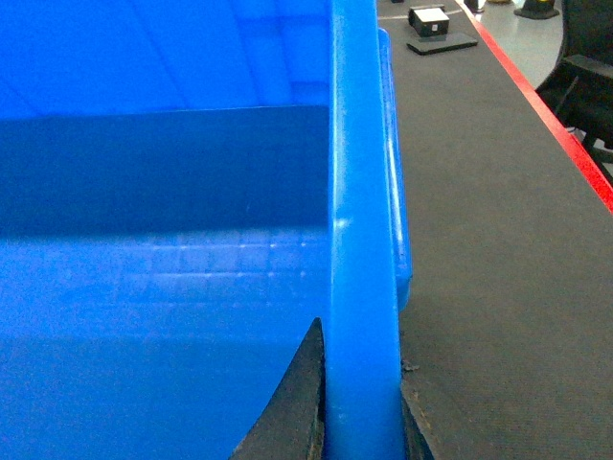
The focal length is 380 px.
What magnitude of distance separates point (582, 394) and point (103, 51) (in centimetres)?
47.4

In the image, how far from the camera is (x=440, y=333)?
37.8 cm

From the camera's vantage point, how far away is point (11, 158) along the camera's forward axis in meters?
0.32

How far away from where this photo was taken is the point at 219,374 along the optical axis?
230mm

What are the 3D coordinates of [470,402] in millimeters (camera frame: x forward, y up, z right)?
(332, -143, 136)

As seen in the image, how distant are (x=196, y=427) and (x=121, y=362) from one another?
0.217 feet

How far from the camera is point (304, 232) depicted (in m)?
0.27

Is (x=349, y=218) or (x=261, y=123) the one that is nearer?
(x=349, y=218)

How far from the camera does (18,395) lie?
23.9 centimetres

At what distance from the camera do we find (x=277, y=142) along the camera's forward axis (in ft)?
0.98

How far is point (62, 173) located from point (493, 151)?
2.050 feet

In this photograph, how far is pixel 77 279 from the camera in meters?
0.27

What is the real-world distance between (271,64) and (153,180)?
5.00 inches

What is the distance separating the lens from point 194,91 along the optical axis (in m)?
0.30

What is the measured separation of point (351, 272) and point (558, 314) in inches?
16.53

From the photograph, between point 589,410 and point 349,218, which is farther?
point 589,410

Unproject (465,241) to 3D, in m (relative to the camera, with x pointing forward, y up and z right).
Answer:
(0.501, -0.003, 0.197)

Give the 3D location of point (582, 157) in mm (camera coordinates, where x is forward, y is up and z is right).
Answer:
(573, 122, 405)

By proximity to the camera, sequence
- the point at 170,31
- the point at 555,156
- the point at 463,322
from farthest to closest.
1. the point at 555,156
2. the point at 463,322
3. the point at 170,31

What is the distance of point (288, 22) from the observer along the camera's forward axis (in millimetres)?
238

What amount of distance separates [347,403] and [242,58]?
0.839 feet

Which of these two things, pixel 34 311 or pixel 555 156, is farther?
pixel 555 156

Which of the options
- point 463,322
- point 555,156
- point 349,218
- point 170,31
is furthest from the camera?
point 555,156
